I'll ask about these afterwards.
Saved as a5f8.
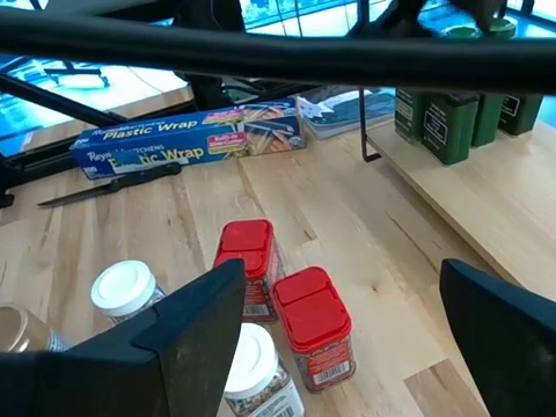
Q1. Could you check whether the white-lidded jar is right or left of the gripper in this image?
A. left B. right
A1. A

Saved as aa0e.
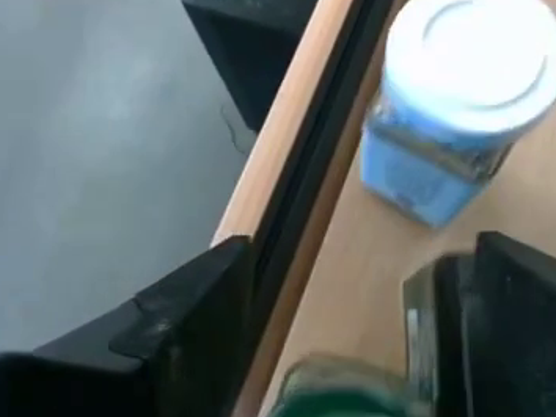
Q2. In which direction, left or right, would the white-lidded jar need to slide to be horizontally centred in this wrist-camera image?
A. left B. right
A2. A

